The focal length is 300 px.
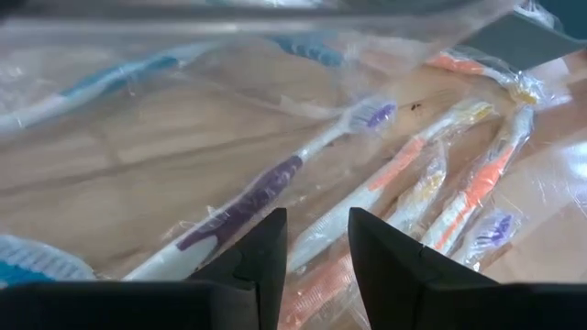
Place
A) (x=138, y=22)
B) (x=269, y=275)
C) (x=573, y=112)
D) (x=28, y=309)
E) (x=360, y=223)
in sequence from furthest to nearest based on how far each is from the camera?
(x=573, y=112), (x=138, y=22), (x=360, y=223), (x=269, y=275), (x=28, y=309)

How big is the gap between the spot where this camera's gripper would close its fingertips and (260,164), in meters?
0.04

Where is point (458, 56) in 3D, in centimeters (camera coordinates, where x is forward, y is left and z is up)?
(19.6, -10.8, 7.4)

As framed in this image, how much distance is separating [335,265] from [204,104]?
8.7cm

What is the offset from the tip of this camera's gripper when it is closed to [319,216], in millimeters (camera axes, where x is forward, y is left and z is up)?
(21, 0, -2)

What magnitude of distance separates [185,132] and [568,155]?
0.972ft

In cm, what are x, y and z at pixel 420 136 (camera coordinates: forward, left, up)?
(17.3, -7.3, 1.8)

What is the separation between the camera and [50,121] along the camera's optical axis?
9.8 centimetres

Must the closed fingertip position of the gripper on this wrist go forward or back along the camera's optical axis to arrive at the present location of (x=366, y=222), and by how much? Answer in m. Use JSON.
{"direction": "back", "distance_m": 0.020}

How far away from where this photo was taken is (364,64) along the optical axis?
0.17 m

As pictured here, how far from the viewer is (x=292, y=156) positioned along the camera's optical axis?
133 mm

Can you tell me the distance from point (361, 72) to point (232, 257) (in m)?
0.13

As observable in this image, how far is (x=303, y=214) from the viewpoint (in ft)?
0.42

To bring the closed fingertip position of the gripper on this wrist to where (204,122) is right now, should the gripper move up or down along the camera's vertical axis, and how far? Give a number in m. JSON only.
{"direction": "up", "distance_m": 0.037}

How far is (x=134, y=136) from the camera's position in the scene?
0.354 ft

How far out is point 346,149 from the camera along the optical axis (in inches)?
5.78

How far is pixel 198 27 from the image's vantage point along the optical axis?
0.13m

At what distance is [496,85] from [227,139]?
0.694 ft

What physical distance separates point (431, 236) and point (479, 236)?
0.04m

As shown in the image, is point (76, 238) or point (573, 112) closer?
point (76, 238)

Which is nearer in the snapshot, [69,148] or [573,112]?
[69,148]

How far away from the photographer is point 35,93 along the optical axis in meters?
0.10

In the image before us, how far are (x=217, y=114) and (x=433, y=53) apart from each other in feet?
0.48

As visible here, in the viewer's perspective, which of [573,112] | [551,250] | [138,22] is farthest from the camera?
[573,112]

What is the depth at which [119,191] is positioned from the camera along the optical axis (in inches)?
3.97

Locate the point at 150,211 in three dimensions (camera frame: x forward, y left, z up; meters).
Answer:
(0.103, 0.050, -0.015)
